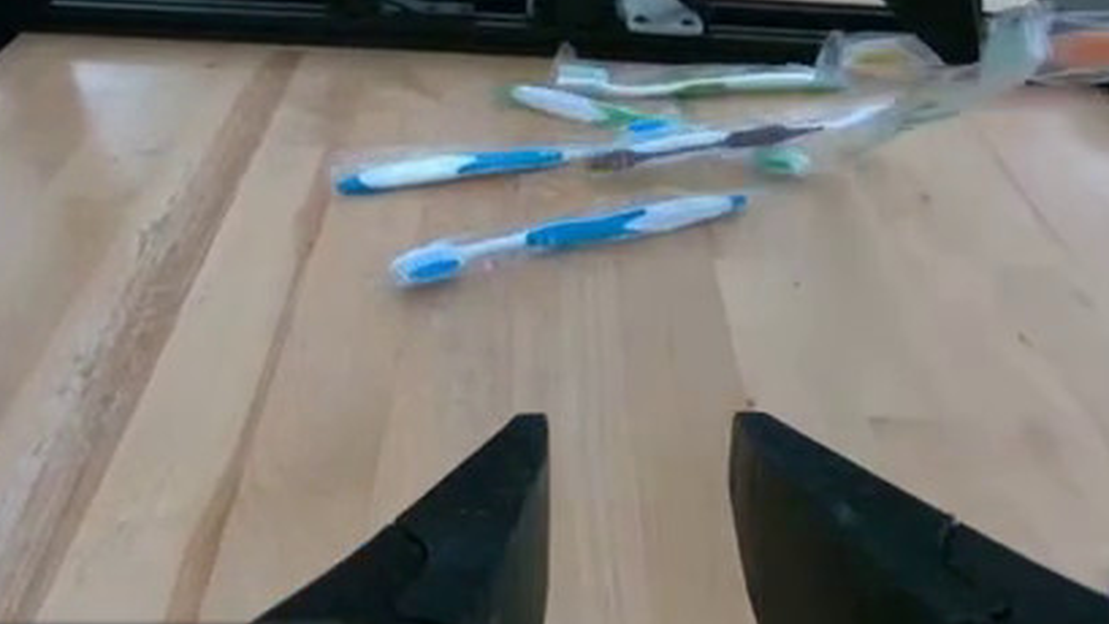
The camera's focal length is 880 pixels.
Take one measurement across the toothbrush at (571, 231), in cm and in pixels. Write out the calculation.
Actual size ≈ 18.2 cm
Edge pixels: (391, 271), (741, 195)
Size in the image = √((741 − 391)² + (271 − 195)²) = 358 px
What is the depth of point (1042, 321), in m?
0.394
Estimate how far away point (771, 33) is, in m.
0.577
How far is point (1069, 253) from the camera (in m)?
0.436
